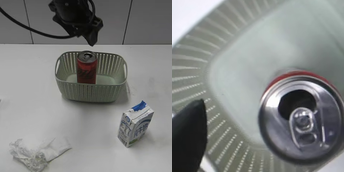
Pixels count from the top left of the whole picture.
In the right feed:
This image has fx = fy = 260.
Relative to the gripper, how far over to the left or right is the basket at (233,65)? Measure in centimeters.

4.5 cm left.

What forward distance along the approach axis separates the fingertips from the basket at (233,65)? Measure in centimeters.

16.9 cm.

